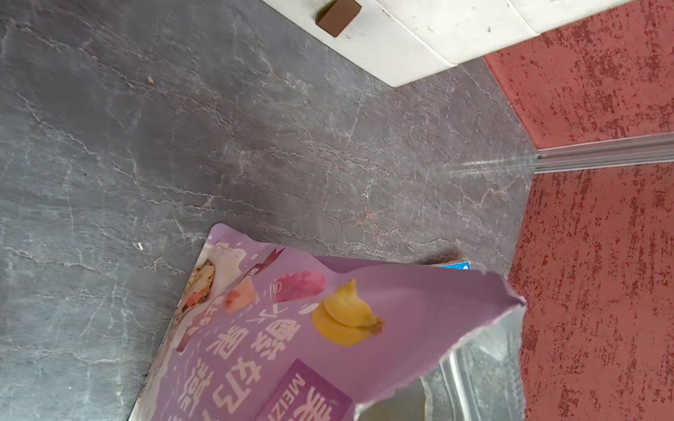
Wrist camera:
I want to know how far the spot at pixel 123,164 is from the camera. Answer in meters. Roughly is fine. 0.24 m
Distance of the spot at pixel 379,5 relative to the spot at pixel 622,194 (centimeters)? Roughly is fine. 57 cm
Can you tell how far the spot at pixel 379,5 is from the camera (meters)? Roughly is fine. 0.29 m
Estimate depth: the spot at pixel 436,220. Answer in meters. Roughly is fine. 0.46 m
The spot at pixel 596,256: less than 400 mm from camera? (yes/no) No
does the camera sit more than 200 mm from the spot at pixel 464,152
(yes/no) Yes
